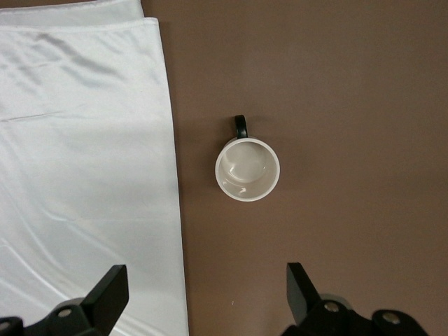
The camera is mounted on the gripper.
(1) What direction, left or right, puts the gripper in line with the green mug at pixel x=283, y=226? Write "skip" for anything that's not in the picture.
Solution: skip
